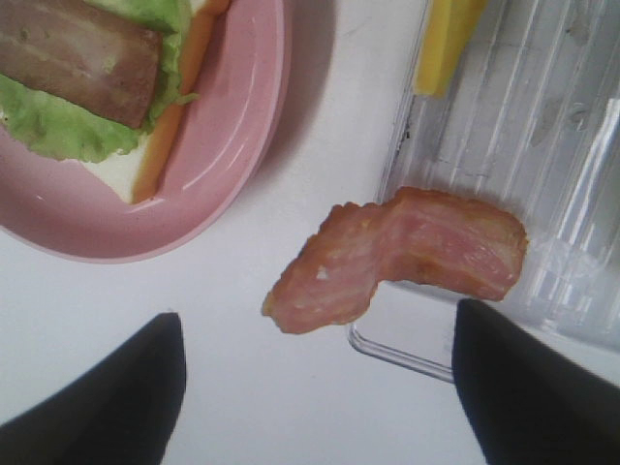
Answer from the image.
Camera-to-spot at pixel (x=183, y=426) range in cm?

28 cm

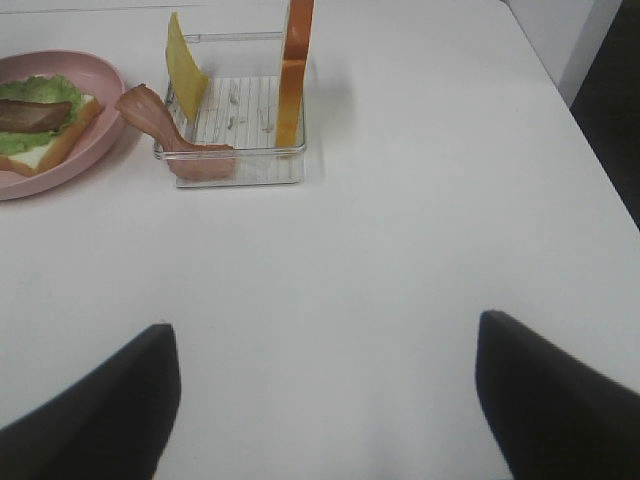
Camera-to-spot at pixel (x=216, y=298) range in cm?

39 cm

